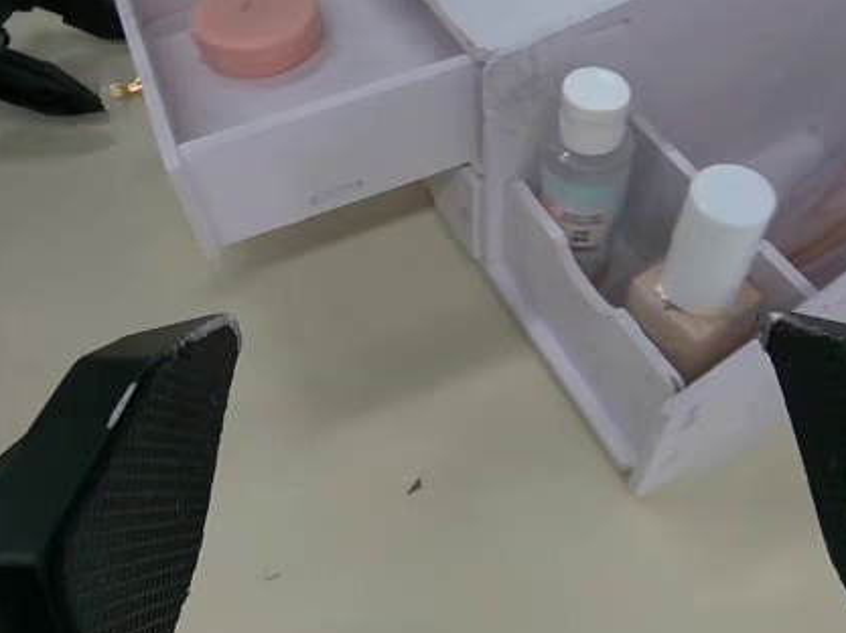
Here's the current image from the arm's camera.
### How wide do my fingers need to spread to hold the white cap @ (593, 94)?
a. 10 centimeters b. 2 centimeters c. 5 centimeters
b. 2 centimeters

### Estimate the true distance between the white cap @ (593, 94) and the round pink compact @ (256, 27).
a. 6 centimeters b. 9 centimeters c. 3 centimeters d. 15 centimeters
d. 15 centimeters

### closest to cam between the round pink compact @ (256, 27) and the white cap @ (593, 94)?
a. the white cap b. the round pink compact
a. the white cap

